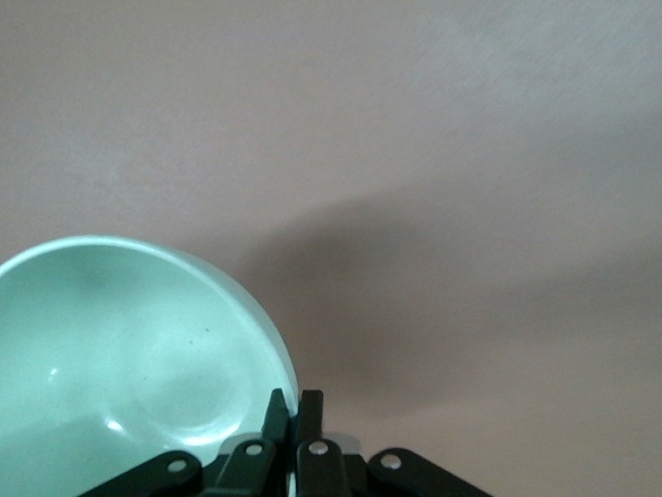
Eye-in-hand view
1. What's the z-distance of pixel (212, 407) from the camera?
Estimated at 19.7 cm.
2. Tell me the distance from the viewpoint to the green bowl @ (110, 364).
19.1 cm.
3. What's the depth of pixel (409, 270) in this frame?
Its depth is about 26.0 cm.
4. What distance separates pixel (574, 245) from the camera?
I'd estimate 24.6 cm.
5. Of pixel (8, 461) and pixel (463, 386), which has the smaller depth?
Pixel (8, 461) is closest.
